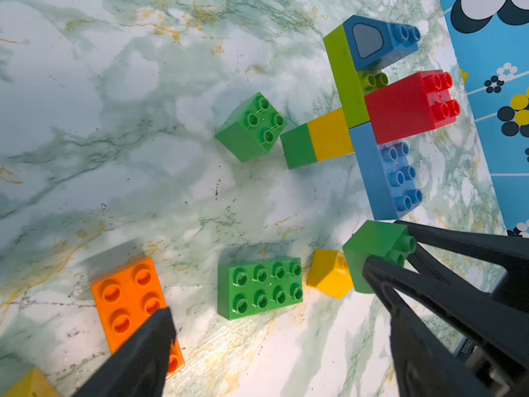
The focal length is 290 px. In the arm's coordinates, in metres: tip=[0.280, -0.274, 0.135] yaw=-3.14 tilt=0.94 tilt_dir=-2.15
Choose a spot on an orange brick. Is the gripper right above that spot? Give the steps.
Orange brick: pixel (128, 297)
Spot straight below the gripper: (165, 286)
Offset right in the picture ≈ -0.026 m
Offset up in the picture ≈ -0.002 m
Picture right, in the arm's axes = (cos(yaw), sin(yaw)) = (cos(-3.14), sin(-3.14)) = (-1.000, -0.002)
Picture up, in the arm's axes = (-sin(yaw), cos(yaw)) = (0.002, -1.000)
Move = offset right × picture right + offset up × picture up = -0.026 × (-1.000, -0.002) + (-0.002) × (0.002, -1.000) = (0.026, 0.002) m
Goal = tip + move = (0.280, -0.274) + (0.026, 0.002) = (0.306, -0.272) m
Length of the move = √(0.026² + 0.002²) = 0.026 m
Lined up (within 0.02 m)? 0.026 ≥ 0.02, so no
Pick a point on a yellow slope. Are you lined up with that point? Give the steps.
Yellow slope: pixel (329, 274)
Spot straight below the gripper: (165, 286)
Offset right in the picture ≈ 0.125 m
Offset up in the picture ≈ 0.003 m
Picture right, in the arm's axes = (cos(yaw), sin(yaw)) = (cos(-3.14), sin(-3.14)) = (-1.000, -0.002)
Picture up, in the arm's axes = (-sin(yaw), cos(yaw)) = (0.002, -1.000)
Move = offset right × picture right + offset up × picture up = 0.125 × (-1.000, -0.002) + 0.003 × (0.002, -1.000) = (-0.125, -0.003) m
Goal = tip + move = (0.280, -0.274) + (-0.125, -0.003) = (0.155, -0.277) m
Length of the move = √((-0.125)² + (-0.003)²) = 0.125 m
Lined up (within 0.02 m)? 0.125 ≥ 0.02, so no
